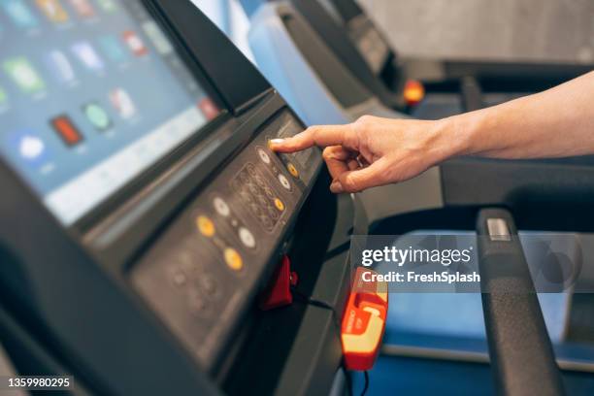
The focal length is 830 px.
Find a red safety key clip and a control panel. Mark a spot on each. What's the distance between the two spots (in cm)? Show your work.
Red safety key clip: pixel (364, 321), depth ≈ 78.7 cm
Control panel: pixel (226, 242), depth ≈ 67.7 cm
Difference across the image ≈ 14.6 cm
Depth difference = 78.7 - 67.7 = 11.0 cm
Straight-line distance = √(difference across the image² + depth difference²) = √(14.6² + 11.0²) = 18.3 cm
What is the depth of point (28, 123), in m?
0.659
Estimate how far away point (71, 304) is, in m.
0.579
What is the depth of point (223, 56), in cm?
87.7
